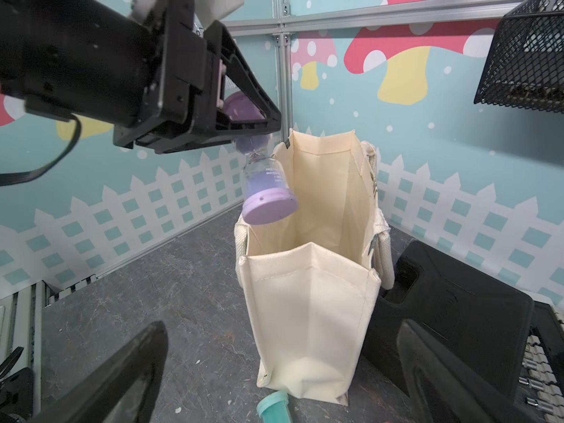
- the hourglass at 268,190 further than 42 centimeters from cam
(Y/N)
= N
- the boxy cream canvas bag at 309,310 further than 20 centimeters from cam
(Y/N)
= Y
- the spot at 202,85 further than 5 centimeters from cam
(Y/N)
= Y
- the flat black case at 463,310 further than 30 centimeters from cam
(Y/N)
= Y
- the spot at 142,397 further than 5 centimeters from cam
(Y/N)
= Y
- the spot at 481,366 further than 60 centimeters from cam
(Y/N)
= N
